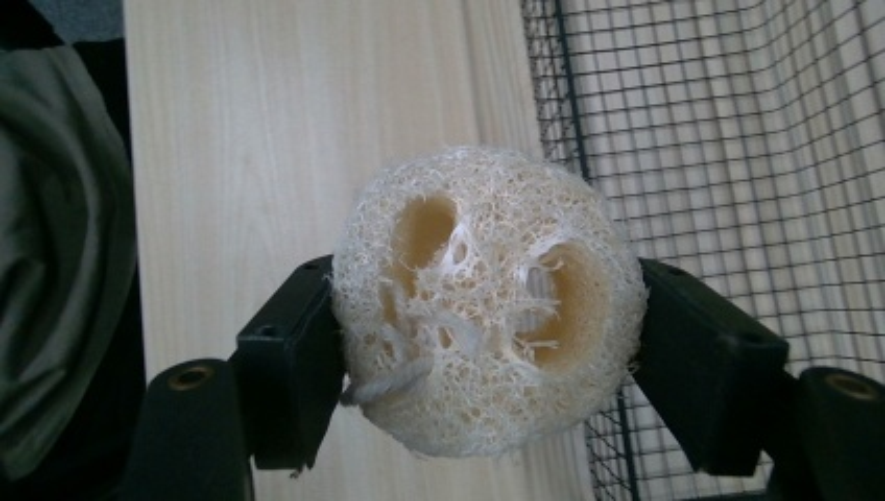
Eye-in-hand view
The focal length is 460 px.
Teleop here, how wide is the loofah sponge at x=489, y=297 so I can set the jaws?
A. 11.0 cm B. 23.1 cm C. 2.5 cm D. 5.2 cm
D

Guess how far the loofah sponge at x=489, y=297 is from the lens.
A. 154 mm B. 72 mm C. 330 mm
B

